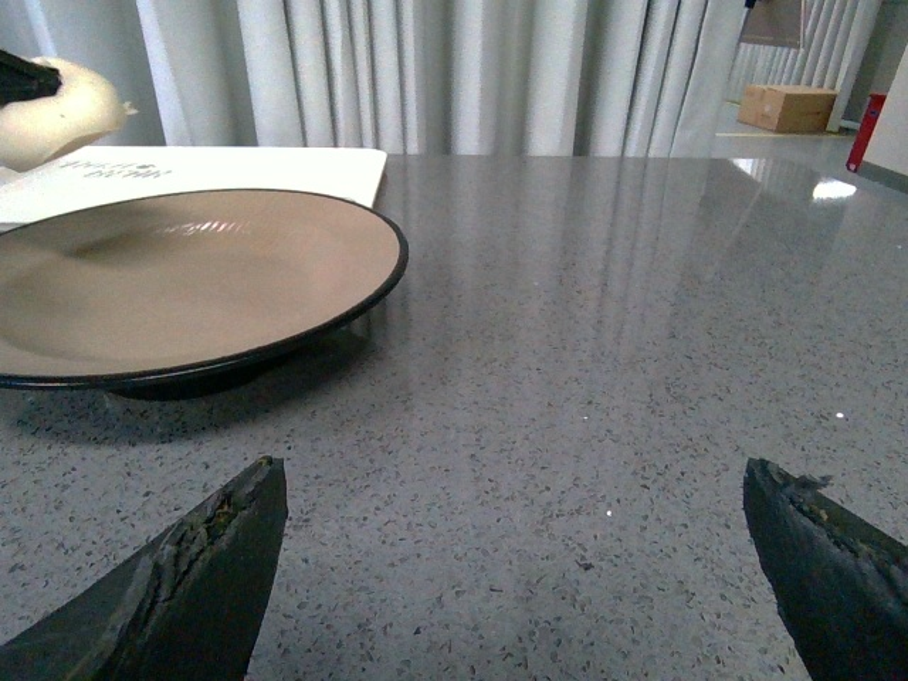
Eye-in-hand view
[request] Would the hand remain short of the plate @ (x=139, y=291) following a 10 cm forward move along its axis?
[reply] Yes
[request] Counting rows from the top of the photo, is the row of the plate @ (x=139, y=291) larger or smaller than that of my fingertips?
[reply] Smaller
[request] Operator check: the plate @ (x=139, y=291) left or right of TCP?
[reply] Left
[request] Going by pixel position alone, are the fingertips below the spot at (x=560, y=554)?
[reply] No
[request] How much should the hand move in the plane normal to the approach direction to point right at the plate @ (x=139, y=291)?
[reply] Left 17.7 cm / down 5.5 cm
